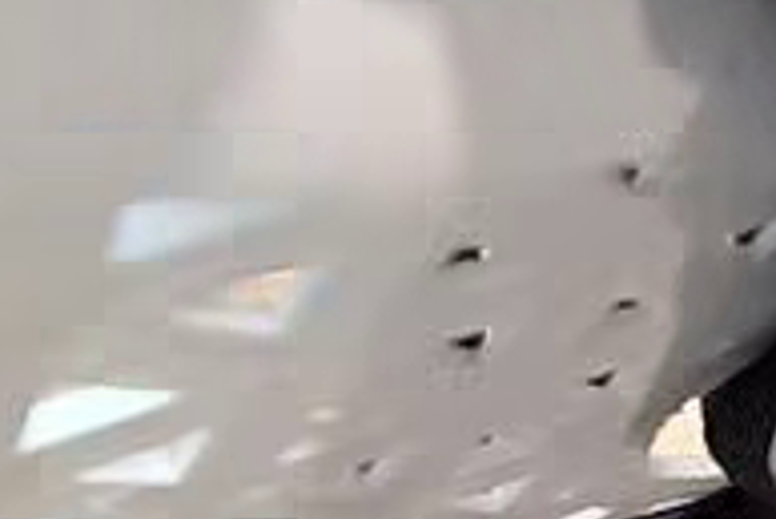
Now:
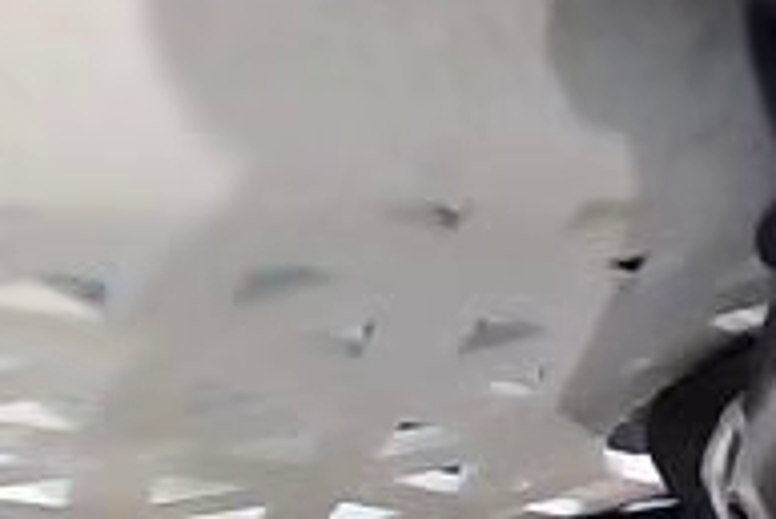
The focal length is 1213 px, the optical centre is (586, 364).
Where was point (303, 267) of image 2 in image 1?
moved
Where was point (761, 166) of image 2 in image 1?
moved
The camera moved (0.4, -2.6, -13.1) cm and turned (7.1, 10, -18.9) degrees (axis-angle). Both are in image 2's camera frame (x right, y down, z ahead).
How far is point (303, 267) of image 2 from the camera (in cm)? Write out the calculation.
In image 1: it moved, so can't triangulate
Depth by eye ≈ 7.0 cm
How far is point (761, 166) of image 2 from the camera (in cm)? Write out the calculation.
In image 1: it moved, so can't triangulate
Depth by eye ≈ 6.9 cm
